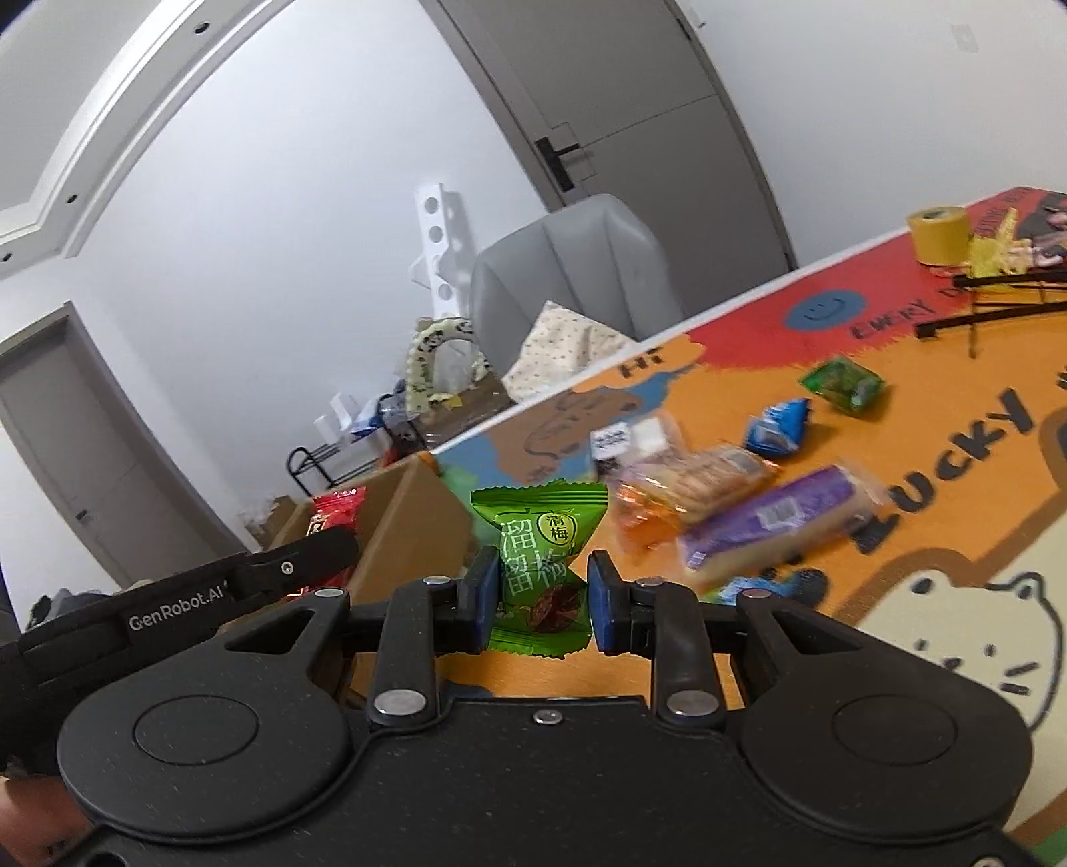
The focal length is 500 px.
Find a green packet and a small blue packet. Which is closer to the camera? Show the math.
Green packet: pixel (546, 522), depth ≈ 14.3 cm
Small blue packet: pixel (775, 435), depth ≈ 30.8 cm
Compare the depths: 14.3 < 30.8
Answer: green packet
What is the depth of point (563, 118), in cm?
161.4
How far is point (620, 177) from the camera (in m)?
1.729
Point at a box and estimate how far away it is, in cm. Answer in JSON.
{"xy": [413, 531], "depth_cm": 33.4}
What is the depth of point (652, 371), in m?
0.536
